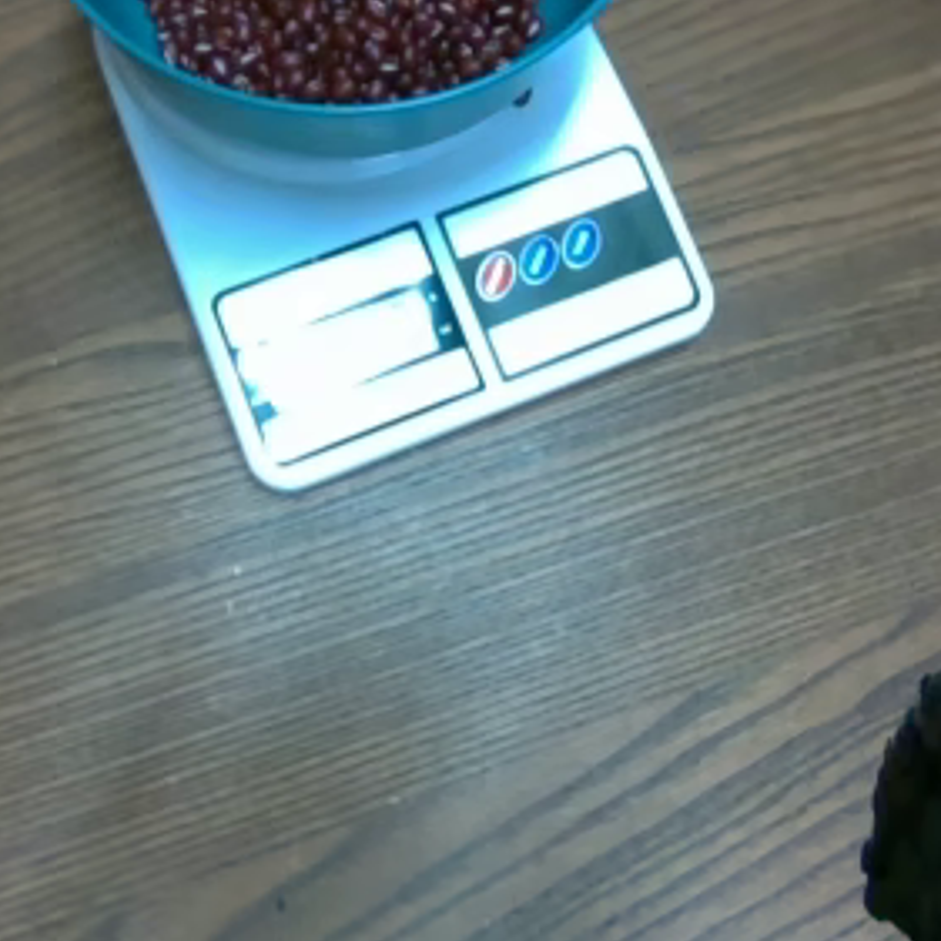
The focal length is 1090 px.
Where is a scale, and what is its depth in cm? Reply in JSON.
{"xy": [420, 286], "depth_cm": 33.0}
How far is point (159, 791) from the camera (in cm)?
30.9
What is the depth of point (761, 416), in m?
0.341
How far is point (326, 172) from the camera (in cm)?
31.5
